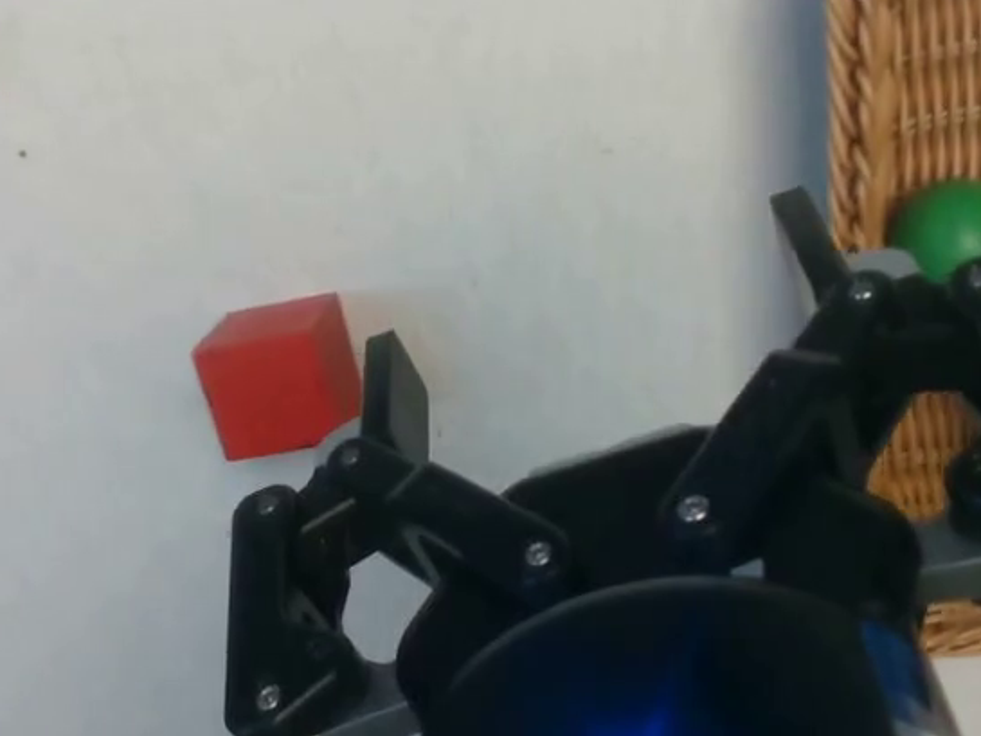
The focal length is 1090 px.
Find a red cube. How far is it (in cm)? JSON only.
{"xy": [274, 373], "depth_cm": 42.0}
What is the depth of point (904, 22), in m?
0.38
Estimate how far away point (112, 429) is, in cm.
49.6
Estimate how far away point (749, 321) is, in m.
0.44
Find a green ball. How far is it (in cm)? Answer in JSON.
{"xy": [954, 229], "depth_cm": 36.8}
